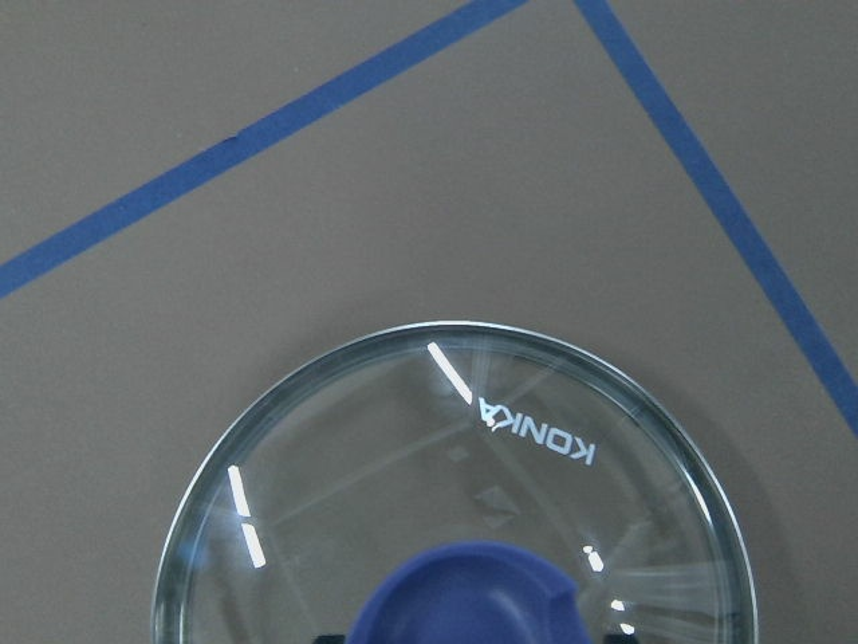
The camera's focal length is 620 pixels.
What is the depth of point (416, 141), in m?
0.217
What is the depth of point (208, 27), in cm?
21.7
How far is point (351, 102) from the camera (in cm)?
21.7
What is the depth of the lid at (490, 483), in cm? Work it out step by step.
Actual size ≈ 17.0 cm
Endpoints: (192, 483), (716, 483)
Size in the image = 716 − 192 = 524 px
Distance = focal length × actual size ÷ size in the image = 620 × 17.0 ÷ 524 = 20.1 cm
